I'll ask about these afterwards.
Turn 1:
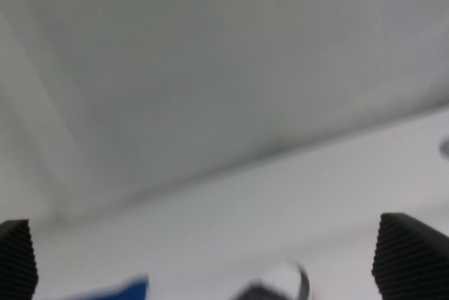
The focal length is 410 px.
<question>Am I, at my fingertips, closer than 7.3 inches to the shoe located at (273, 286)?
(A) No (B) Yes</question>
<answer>(A) No</answer>
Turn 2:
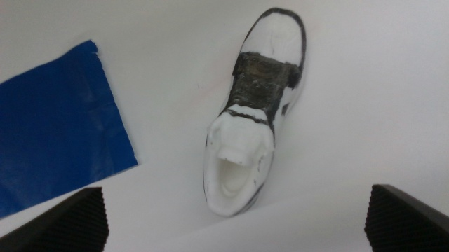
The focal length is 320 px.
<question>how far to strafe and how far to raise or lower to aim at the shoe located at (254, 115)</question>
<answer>right by 0.5 inches; up by 0.3 inches</answer>
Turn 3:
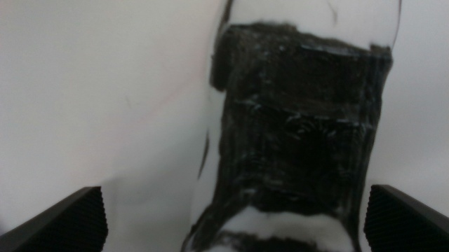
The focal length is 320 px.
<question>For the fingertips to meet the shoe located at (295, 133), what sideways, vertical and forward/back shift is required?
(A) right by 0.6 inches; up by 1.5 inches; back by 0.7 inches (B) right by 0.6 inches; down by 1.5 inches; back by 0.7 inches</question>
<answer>(A) right by 0.6 inches; up by 1.5 inches; back by 0.7 inches</answer>
